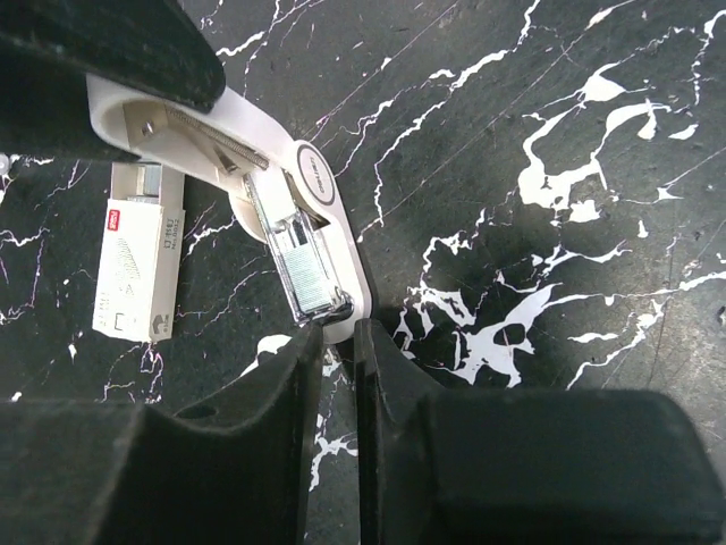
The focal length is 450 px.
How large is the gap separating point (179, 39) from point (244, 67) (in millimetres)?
85

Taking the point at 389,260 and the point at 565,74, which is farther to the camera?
the point at 389,260

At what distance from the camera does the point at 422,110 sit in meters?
0.143

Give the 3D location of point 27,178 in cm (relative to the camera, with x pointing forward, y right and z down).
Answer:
(22.7, -17.3, -5.0)

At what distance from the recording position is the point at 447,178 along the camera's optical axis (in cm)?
14.1

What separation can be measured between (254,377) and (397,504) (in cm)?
4.2

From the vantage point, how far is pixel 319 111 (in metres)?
0.158

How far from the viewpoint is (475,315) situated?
0.458ft

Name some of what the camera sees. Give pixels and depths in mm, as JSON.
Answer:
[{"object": "silver staple strip", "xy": [306, 270], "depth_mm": 144}]

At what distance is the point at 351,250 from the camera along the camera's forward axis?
0.148 metres

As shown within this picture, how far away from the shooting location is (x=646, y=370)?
122 mm

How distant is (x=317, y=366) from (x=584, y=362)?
80 millimetres

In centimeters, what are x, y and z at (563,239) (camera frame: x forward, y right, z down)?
(12.9, 5.8, -1.1)

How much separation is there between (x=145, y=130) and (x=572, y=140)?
0.373 ft

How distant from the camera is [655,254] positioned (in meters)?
0.120

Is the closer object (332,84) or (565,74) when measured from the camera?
(565,74)

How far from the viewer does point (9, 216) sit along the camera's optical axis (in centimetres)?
23.5

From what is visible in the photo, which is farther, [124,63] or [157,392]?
[157,392]
